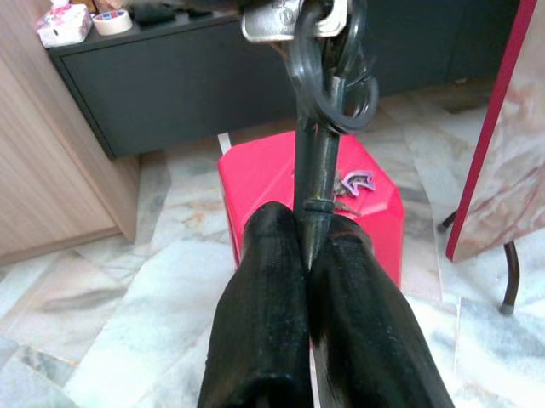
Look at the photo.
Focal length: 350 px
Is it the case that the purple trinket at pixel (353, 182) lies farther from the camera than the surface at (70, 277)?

no

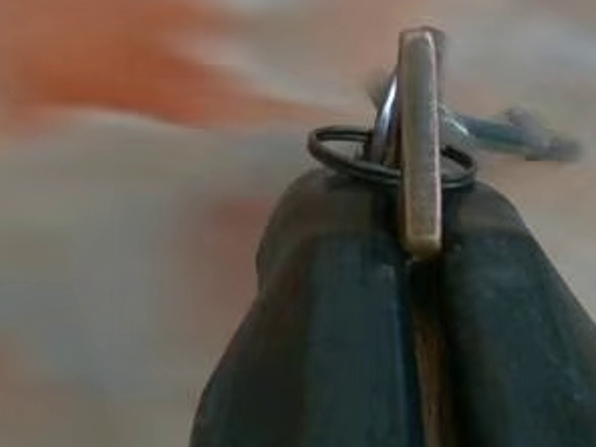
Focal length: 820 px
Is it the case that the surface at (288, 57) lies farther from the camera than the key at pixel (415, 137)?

yes

